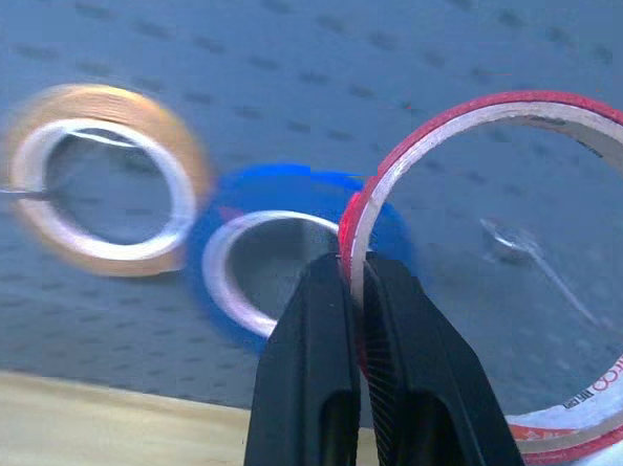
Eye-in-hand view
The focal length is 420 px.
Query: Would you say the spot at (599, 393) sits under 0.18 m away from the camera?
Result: yes
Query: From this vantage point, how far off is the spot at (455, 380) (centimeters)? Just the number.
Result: 6.4
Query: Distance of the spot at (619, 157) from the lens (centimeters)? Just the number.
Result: 8.6
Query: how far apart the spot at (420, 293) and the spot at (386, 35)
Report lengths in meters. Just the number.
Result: 0.130
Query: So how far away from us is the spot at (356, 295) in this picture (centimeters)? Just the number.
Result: 8.6
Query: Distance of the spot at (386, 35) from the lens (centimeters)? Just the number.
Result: 16.9
